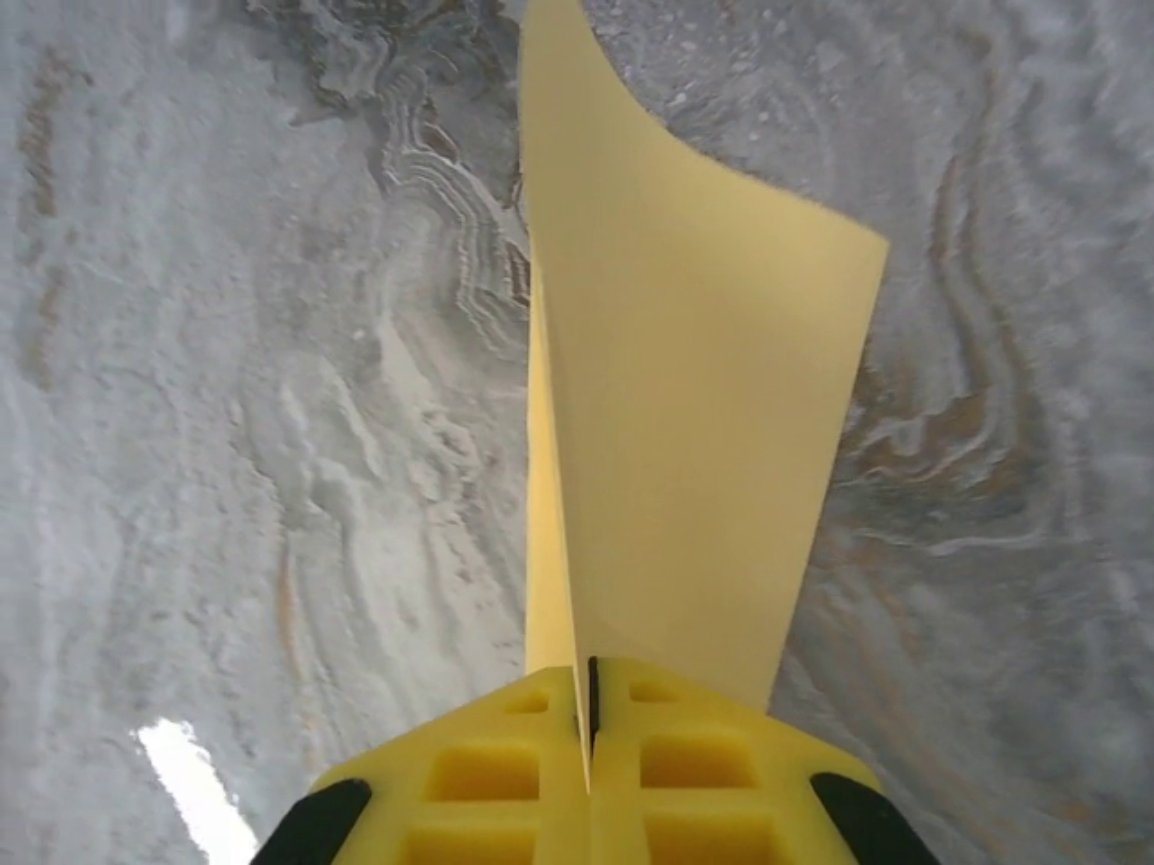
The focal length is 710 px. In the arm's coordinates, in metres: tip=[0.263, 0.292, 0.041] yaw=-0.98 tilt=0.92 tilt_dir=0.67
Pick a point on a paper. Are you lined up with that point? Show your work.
Paper: at (704, 298)
Where the gripper would land, going straight down: (604, 718)
Error right in the picture ≈ 0.023 m
Error up in the picture ≈ 0.081 m
Picture right, in the arm's axes = (cos(yaw), sin(yaw)) = (cos(-0.98), sin(-0.98)) = (0.557, -0.830)
Picture up, in the arm's axes = (-sin(yaw), cos(yaw)) = (0.830, 0.557)
Move = error right · picture right + error up · picture up = 0.023 · (0.557, -0.830) + 0.081 · (0.830, 0.557) = (0.080, 0.026) m
Goal = tip + move = (0.263, 0.292) + (0.080, 0.026) = (0.343, 0.318) m
Distance to move = √(0.080² + 0.026²) = 0.084 m
Lined up (within 0.02 m)? 0.084 ≥ 0.02, so no
